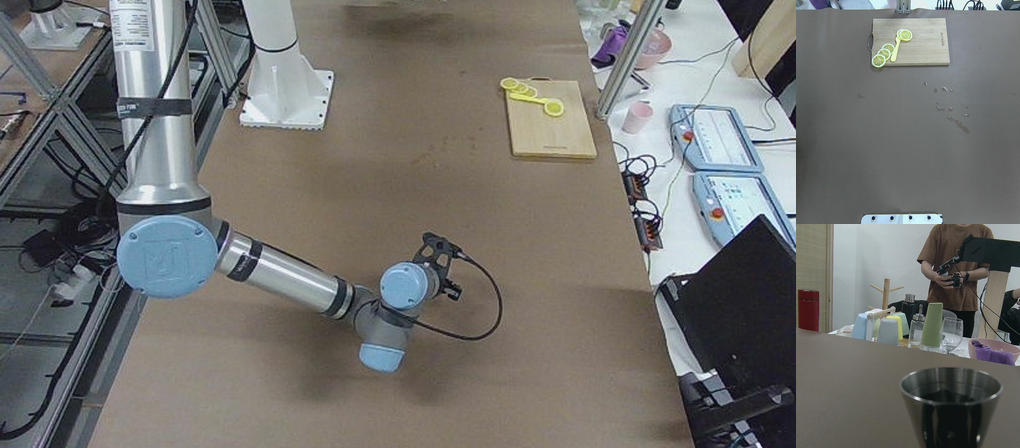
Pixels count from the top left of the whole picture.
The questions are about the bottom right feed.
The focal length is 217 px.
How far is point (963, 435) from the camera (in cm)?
17.1
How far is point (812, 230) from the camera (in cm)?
153.8
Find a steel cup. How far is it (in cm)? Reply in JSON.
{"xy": [950, 406], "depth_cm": 16.2}
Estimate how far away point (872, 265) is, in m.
2.513
